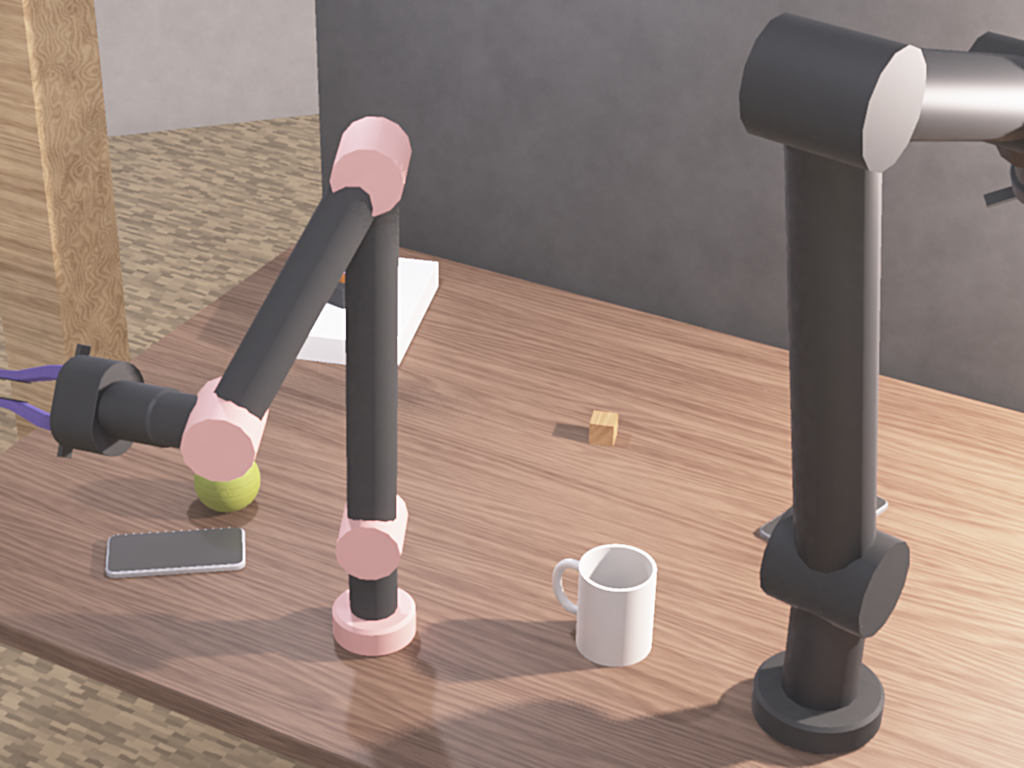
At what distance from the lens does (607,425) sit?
233.2 cm

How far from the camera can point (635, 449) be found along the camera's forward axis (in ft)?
7.68

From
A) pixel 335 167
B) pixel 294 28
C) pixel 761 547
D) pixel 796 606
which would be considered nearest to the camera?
pixel 335 167

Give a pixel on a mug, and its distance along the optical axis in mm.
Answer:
(611,603), 1946 mm

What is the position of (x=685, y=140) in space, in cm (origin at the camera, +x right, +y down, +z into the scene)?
(22.9, -32.1, 251.3)

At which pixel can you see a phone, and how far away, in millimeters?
(175, 552), 2131 millimeters

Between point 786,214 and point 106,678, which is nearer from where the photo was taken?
point 786,214

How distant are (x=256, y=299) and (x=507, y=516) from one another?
61.9cm

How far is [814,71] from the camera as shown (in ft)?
4.72

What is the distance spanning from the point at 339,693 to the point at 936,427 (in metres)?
0.88

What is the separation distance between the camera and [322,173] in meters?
2.83

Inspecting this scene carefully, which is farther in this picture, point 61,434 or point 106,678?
point 106,678

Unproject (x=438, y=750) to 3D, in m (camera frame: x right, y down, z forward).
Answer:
(-0.072, 0.360, 1.875)

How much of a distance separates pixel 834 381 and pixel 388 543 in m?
0.52

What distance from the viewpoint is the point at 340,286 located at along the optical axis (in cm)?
254.0

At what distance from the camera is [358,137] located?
1725mm

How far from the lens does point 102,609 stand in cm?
205.5

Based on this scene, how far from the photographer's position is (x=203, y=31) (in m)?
5.29

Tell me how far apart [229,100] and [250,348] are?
383.6 centimetres
